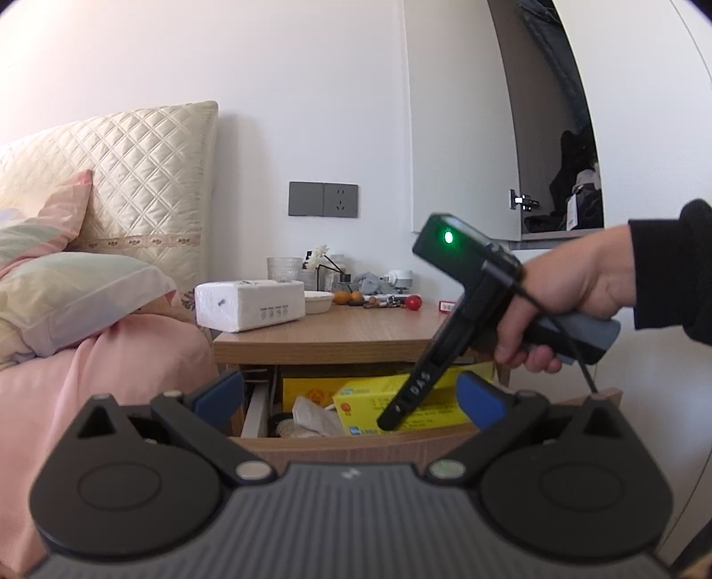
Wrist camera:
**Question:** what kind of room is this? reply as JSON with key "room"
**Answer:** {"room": "bedroom"}

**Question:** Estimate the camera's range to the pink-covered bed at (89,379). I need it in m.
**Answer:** 0.235

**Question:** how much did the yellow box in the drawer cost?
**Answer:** Can't tell the yellow box's price from the photo.

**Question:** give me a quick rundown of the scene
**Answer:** A wooden nightstand with its drawer open stands between a bed with pink bedding and a white wardrobe. There's a white pack and assorted small items on top, and a yellow box in the drawer. A hand on the right is holding a black handheld device with a green light over the drawer, and dark gripper jaws with blue pads are in the foreground.

